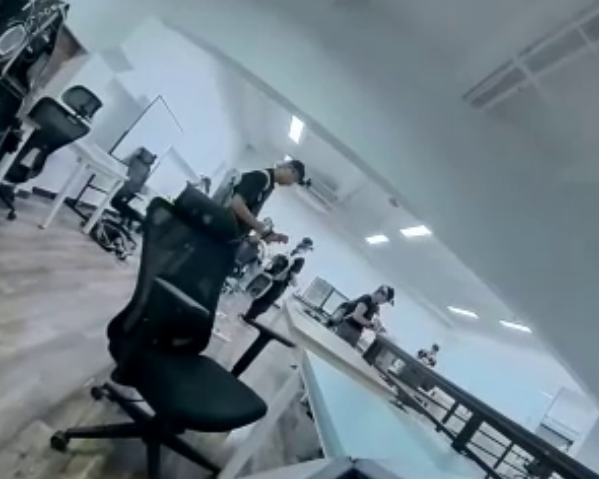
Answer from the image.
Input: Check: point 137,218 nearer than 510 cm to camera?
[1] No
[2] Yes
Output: 2
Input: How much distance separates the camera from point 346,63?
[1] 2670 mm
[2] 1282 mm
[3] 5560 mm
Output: 1
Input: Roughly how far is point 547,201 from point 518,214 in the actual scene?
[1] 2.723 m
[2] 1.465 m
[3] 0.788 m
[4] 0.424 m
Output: 4
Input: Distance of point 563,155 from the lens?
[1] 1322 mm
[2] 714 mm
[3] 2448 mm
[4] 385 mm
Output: 3
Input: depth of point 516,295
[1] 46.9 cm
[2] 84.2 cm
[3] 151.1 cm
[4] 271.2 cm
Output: 4
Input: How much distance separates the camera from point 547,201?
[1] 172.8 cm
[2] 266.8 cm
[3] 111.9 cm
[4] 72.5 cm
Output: 2
